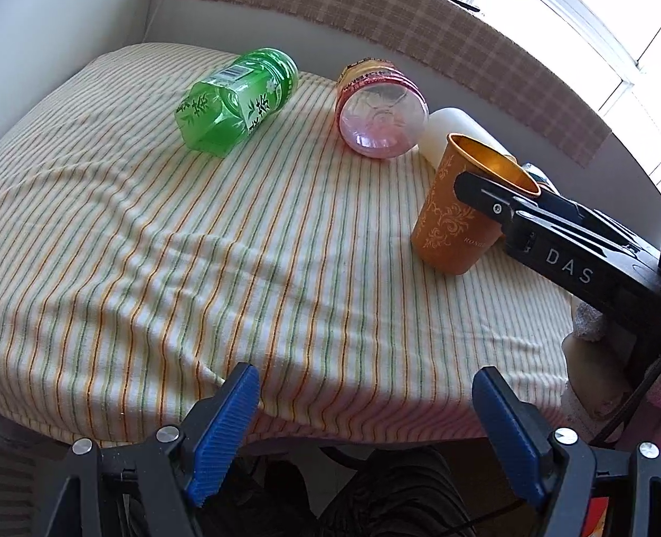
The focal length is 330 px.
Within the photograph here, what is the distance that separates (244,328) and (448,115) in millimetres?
288

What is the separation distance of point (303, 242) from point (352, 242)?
0.114 feet

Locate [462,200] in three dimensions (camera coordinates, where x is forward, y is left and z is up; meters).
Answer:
(0.172, -0.074, 0.040)

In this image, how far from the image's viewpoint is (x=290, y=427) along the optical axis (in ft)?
0.52

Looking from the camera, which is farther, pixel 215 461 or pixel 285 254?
pixel 285 254

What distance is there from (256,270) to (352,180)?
0.420 ft

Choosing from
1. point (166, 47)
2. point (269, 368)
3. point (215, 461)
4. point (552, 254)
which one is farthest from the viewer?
point (166, 47)

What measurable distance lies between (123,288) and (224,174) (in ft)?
0.37

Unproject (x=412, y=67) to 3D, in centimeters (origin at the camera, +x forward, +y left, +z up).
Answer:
(46.6, -13.0, 34.4)

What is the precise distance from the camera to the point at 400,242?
0.778 ft

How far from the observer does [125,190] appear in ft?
0.59

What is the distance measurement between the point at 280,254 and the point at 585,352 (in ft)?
0.60

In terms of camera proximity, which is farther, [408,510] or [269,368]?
[408,510]

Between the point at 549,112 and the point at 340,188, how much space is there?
1.742 ft

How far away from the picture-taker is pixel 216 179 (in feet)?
0.70

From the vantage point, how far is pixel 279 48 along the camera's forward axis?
1.493ft

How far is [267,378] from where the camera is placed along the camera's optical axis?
0.15 meters

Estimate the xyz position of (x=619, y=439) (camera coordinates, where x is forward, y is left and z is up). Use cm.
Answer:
(10.8, -16.0, -9.5)

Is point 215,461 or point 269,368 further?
point 269,368

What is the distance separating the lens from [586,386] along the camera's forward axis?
12.6 centimetres

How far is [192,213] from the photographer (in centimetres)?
18.9

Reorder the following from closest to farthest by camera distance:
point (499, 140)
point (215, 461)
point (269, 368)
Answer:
point (215, 461), point (269, 368), point (499, 140)

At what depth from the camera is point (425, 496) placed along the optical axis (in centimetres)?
30.2
